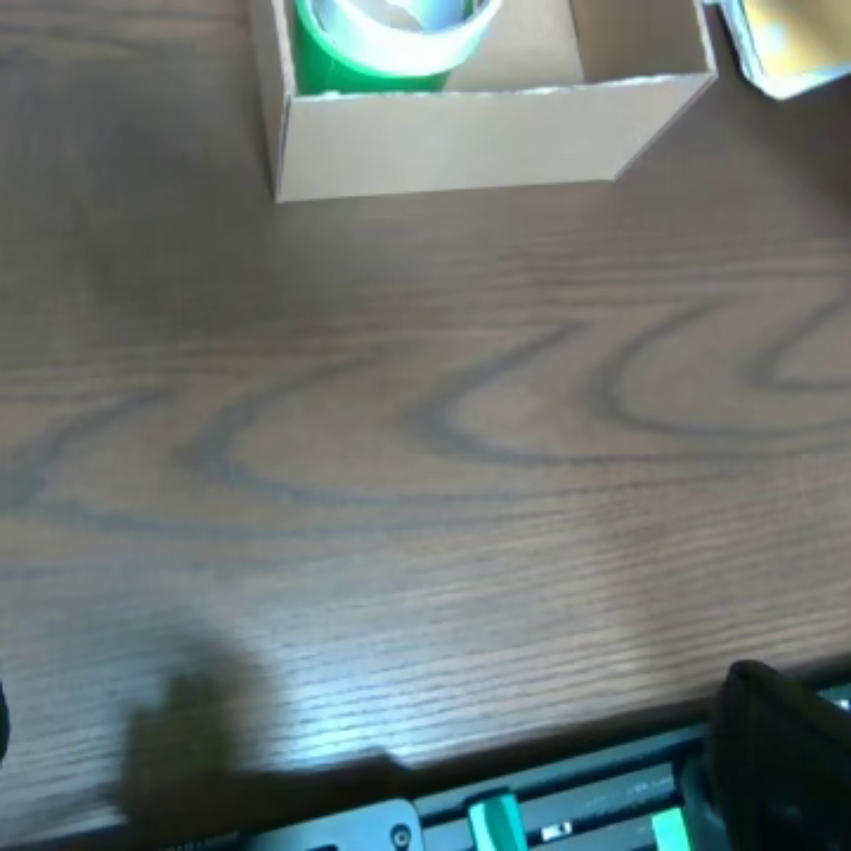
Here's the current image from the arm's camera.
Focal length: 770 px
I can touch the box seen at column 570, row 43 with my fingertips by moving 12 cm right, 8 cm up and 42 cm forward.
